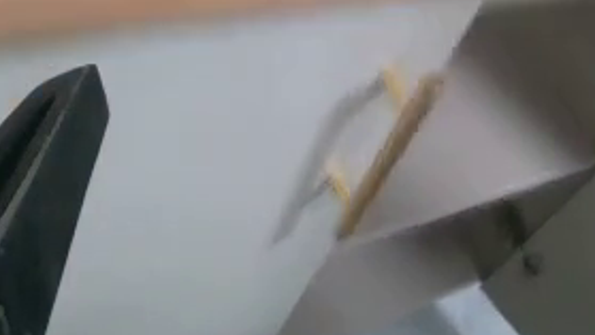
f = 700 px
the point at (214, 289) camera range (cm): 48.7
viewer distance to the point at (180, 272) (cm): 43.1
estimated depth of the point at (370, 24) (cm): 29.3
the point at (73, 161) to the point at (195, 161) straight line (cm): 21.1
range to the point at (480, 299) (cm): 109.1
